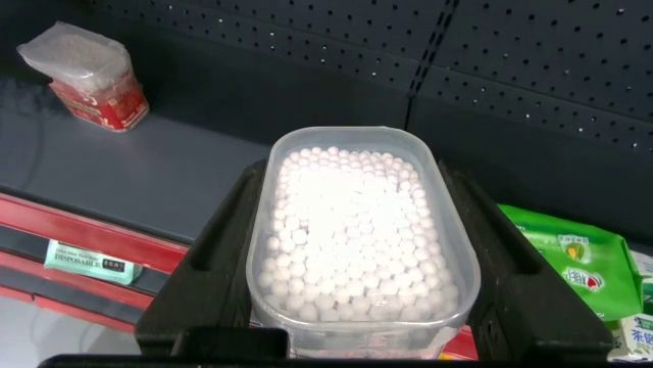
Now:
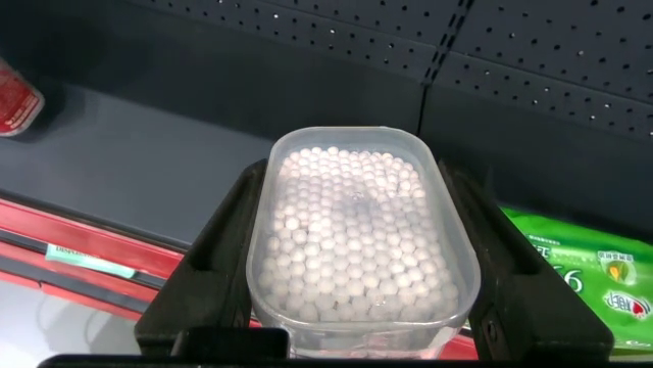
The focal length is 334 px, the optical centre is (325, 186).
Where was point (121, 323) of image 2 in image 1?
[115, 336]
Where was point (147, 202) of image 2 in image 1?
[151, 200]
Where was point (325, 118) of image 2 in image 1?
[318, 125]
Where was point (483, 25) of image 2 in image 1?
[459, 41]
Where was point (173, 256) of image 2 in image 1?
[177, 250]
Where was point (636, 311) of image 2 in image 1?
[590, 284]
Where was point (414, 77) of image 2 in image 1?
[400, 88]
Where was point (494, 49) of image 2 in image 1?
[471, 63]
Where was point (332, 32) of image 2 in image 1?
[324, 48]
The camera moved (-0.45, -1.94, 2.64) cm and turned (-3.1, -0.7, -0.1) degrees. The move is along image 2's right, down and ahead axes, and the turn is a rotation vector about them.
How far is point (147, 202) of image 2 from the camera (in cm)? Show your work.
Match in image 1: (151, 200)
Lens distortion: small
Corrected for the turn = (151, 200) rotated by (3.1, 0.7, 0.1) degrees = (156, 182)
Parallax in y = 182 - 202 = -20 px
Pixels from centre = 182 - 186 = -4 px
Depth = (focal length * move down - pixels from centre * move ahead) / parallax = (334 * (-1.94) - (-4) * 2.64) / (-20) = (-647.96 - (-10.56)) / (-20) = -637.4 / (-20) = 31.9 cm
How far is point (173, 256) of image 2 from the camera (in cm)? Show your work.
Match in image 1: (177, 250)
Lens distortion: small
Corrected for the turn = (177, 250) rotated by (3.1, 0.7, 0.1) degrees = (183, 231)
Parallax in y = 231 - 256 = -25 px
Pixels from centre = 231 - 186 = 45 px
Depth = (focal length * move down - pixels from centre * move ahead) / parallax = (334 * (-1.94) - 45 * 2.64) / (-25) = (-647.96 - 118.8) / (-25) = -766.76 / (-25) = 30.7 cm
